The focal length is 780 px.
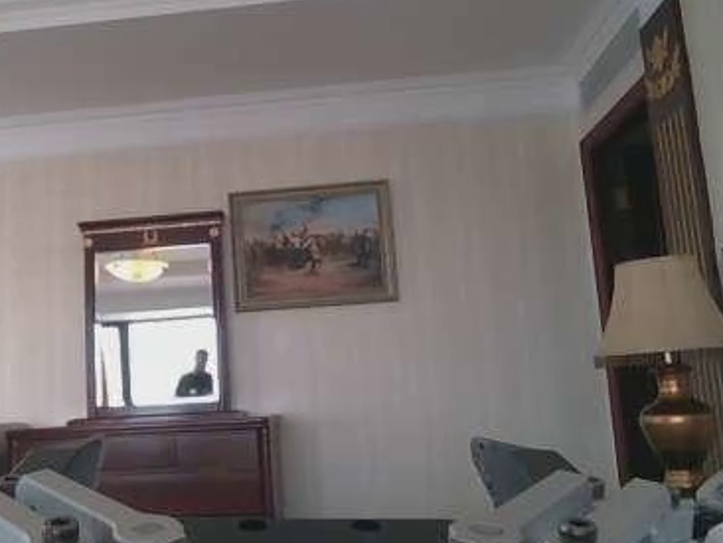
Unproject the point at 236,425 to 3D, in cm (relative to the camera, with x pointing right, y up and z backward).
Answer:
(-53.5, -65.6, -325.1)

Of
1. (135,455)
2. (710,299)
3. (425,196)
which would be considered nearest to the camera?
(710,299)

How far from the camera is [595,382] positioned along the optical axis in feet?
12.472

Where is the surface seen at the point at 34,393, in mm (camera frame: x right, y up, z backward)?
(-1646, -621, -3722)

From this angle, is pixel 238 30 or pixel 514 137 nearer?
pixel 238 30

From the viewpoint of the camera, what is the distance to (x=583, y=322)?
12.620 feet

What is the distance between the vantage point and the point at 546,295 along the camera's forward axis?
3.863 meters

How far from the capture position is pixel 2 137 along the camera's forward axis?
12.866 feet

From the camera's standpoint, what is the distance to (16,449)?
10.537 feet

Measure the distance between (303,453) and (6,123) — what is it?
2.304 meters

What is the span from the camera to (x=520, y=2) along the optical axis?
329.7cm

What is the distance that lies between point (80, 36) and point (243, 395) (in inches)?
71.71

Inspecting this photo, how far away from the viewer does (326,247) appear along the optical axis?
3868 mm

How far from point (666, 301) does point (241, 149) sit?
224.4 cm

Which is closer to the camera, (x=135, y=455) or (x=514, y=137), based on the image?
(x=135, y=455)

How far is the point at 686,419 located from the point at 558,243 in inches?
62.04

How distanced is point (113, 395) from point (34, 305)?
0.644 metres

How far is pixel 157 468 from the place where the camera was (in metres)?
3.214

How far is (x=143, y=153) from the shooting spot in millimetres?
3927

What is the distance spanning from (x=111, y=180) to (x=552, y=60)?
7.472 ft

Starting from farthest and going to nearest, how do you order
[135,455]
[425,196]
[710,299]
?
1. [425,196]
2. [135,455]
3. [710,299]

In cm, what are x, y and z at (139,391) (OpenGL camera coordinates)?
(-109.3, -59.5, -370.4)

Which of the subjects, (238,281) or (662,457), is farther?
(238,281)
